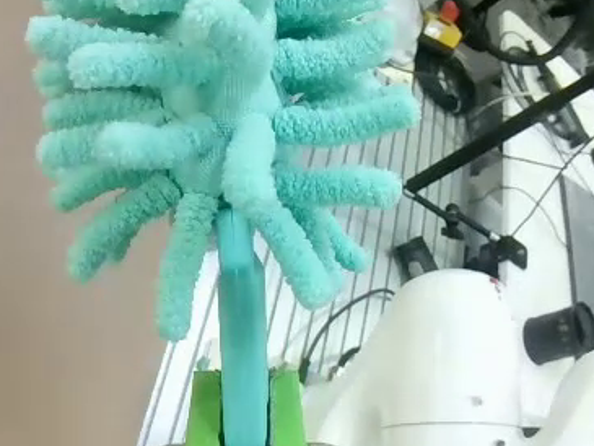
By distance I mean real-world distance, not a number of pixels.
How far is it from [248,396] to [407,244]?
0.842 m

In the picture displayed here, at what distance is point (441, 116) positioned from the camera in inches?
45.55

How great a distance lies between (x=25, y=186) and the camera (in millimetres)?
517

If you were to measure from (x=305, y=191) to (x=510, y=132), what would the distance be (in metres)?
0.660

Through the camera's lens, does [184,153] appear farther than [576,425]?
No

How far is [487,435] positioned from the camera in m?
0.378

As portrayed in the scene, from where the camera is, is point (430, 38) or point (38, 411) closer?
point (38, 411)

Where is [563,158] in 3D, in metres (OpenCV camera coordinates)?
(0.569, -0.141, 1.168)

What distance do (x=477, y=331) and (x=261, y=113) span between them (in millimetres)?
354

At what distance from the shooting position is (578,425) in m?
0.331

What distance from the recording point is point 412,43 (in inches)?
43.43

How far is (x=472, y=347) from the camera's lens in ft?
1.347

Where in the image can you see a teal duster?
(214, 72)

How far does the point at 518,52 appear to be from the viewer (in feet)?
3.987

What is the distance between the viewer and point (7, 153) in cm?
51.7

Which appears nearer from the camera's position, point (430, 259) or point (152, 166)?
point (152, 166)

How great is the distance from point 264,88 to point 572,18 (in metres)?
3.539

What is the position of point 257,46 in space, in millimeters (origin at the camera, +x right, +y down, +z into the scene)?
(-6, -30, 99)
